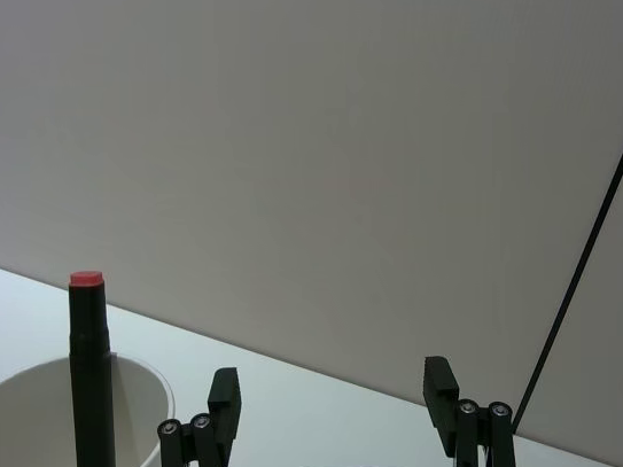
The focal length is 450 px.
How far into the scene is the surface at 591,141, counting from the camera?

0.230 m.

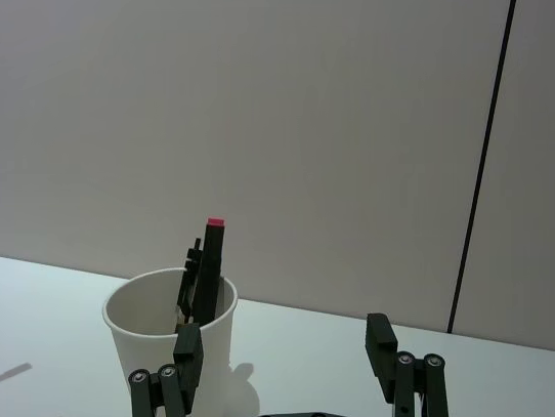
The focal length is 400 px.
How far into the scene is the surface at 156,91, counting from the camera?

0.426 m.

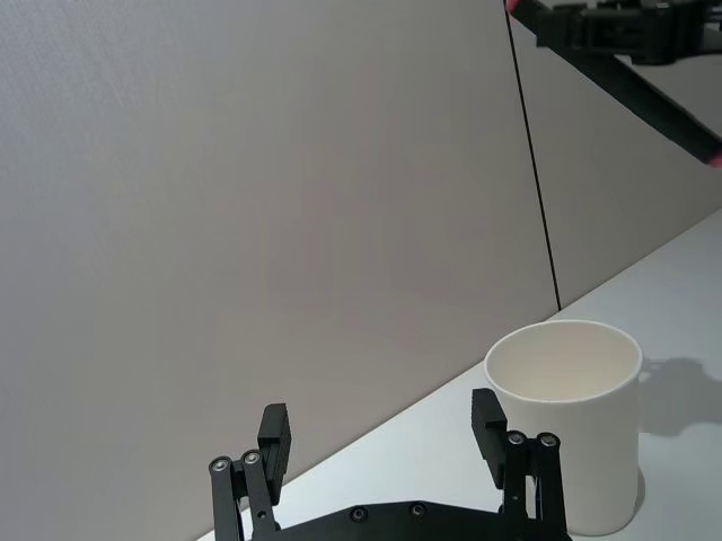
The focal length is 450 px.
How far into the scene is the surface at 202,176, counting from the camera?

0.332 m.

